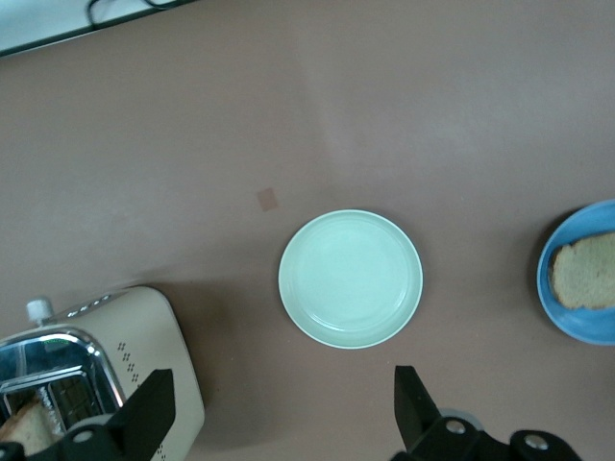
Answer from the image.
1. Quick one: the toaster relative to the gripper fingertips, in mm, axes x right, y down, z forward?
(-218, 63, 220)
